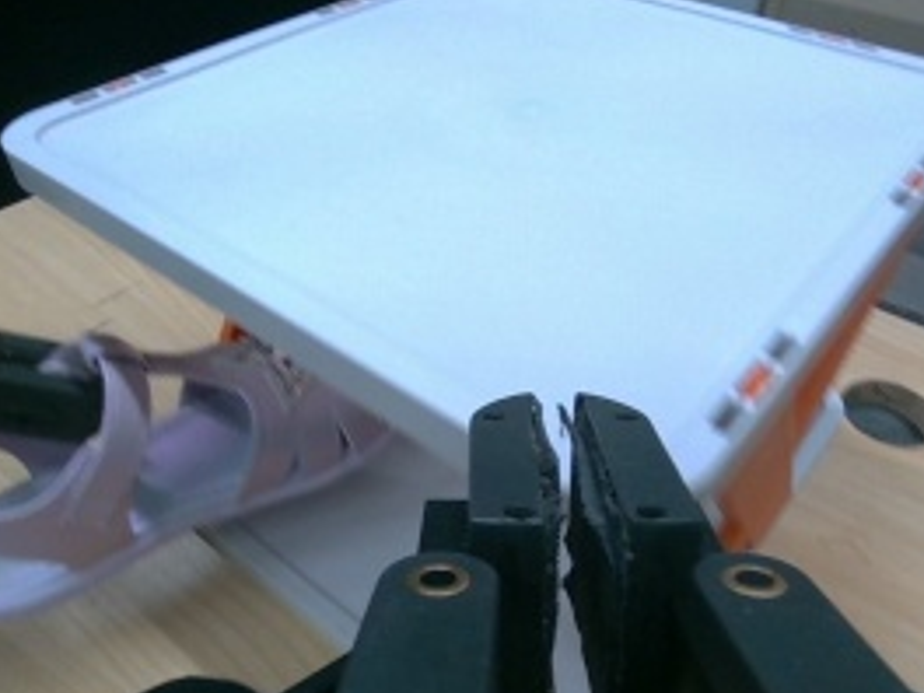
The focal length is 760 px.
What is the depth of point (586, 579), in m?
0.089
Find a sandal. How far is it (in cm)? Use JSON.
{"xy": [264, 435], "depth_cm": 27.6}
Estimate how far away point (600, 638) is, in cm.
8.3
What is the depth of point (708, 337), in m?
0.169
